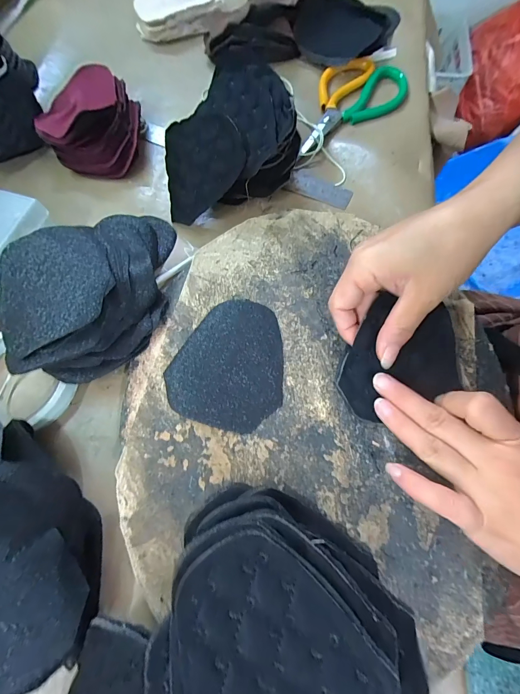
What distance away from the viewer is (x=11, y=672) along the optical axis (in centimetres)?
16.5

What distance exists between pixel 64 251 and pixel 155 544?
0.736ft

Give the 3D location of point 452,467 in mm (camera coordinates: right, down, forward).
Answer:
(120, 75, 198)

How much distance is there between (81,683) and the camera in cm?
18.1

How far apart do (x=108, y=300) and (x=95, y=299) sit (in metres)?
0.011

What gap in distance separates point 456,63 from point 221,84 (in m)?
1.257

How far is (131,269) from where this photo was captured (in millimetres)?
256

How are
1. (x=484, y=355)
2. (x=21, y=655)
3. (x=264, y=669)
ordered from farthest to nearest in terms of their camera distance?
(x=484, y=355) > (x=21, y=655) > (x=264, y=669)

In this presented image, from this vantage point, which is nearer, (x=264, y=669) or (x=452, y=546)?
(x=264, y=669)

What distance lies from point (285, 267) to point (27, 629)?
292mm

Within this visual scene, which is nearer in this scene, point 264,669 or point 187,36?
point 264,669

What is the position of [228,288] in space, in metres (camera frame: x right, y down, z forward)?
(-0.028, -0.051, 0.279)

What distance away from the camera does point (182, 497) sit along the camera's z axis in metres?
0.220

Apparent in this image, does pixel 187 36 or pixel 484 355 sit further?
pixel 187 36

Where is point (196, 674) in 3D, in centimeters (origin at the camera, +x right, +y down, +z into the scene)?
(-2.8, 14.5, 14.1)

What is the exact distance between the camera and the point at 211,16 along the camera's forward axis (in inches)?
16.43

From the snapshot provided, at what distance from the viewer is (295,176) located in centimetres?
34.0

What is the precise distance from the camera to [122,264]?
0.256 meters

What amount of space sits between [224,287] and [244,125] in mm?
145

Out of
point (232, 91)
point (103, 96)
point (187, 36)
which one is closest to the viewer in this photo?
point (232, 91)

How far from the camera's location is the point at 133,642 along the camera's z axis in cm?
15.8

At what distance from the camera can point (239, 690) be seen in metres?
0.138

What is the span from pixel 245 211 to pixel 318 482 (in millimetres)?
264
